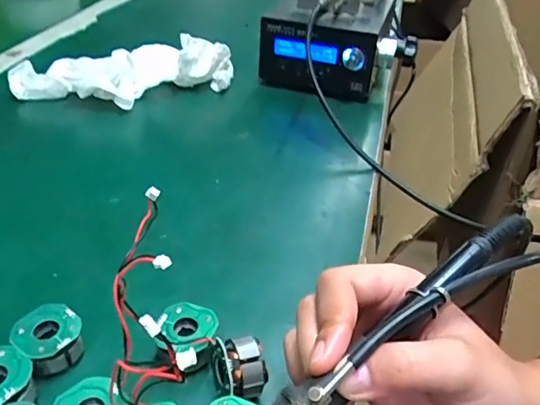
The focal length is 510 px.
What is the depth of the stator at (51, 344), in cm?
25.8
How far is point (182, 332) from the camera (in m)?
0.254
